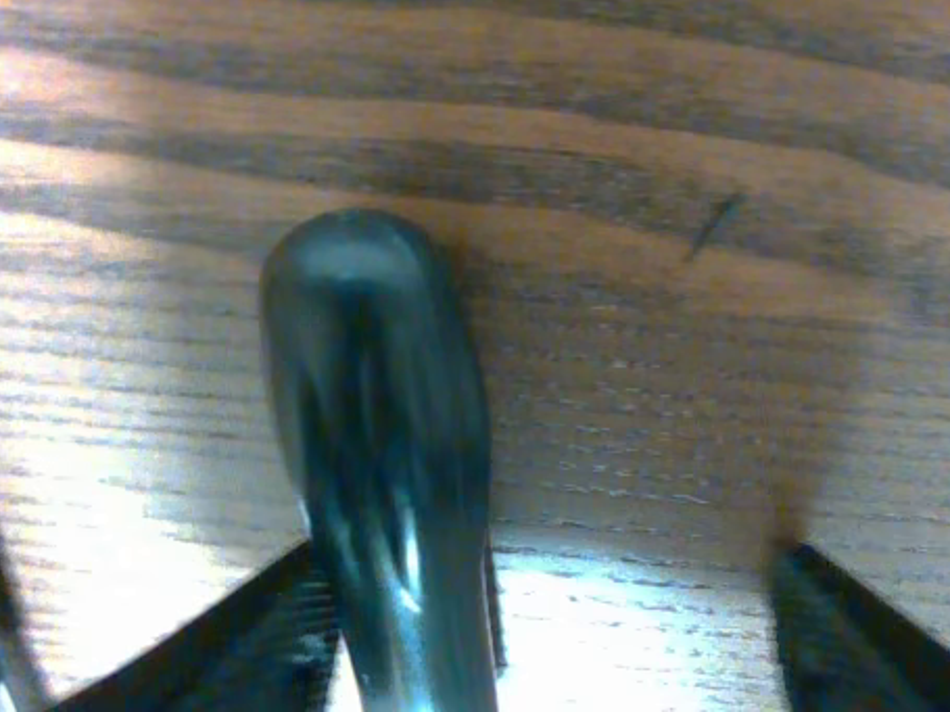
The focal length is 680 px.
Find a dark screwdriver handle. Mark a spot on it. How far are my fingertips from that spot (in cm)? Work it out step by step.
Where the fingertips would meet: at (557, 577), depth ≈ 9.5 cm
Dark screwdriver handle: at (366, 345), depth ≈ 6.8 cm
Forward = object depth - fingertip depth = 6.8 - 9.5 = -2.7 cm
Right of the fingertips ≈ -1.9 cm
Down from the fingertips ≈ -3.3 cm
Distance = √(forward² + right² + down²) = √((-2.7)² + (-1.9)² + (-3.3)²) = 4.7 cm
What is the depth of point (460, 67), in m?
0.08
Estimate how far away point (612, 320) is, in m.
0.09
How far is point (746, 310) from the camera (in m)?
0.08
